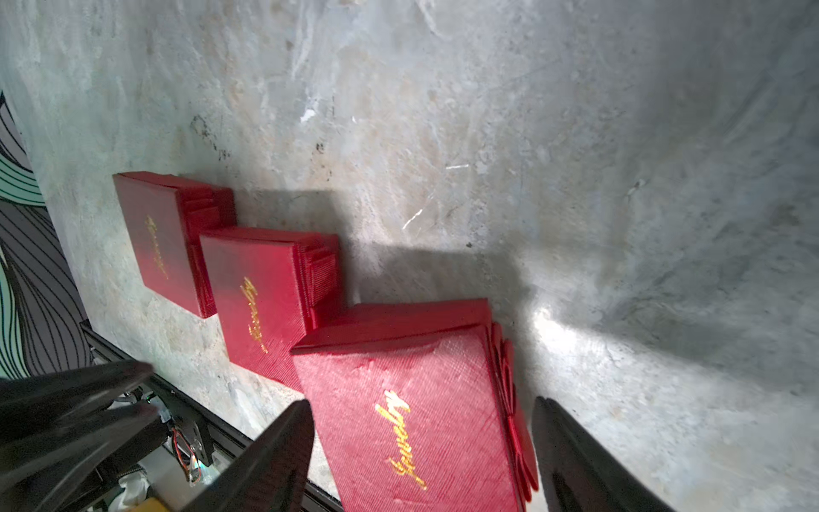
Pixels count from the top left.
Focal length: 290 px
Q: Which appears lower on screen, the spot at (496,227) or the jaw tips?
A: the jaw tips
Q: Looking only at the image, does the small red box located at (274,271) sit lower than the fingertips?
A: no
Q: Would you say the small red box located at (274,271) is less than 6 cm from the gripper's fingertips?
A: no
